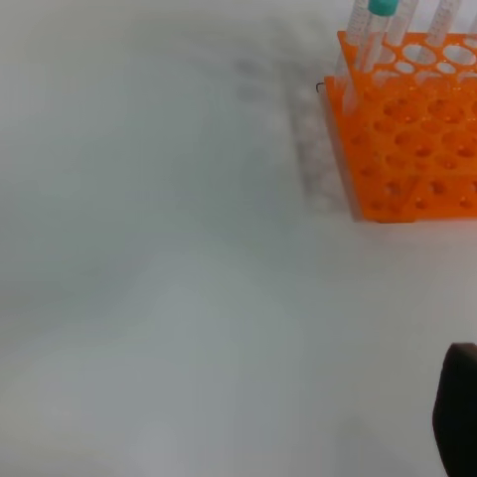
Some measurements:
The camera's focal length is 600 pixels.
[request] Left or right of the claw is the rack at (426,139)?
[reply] right
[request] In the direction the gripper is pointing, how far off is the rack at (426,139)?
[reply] approximately 363 mm
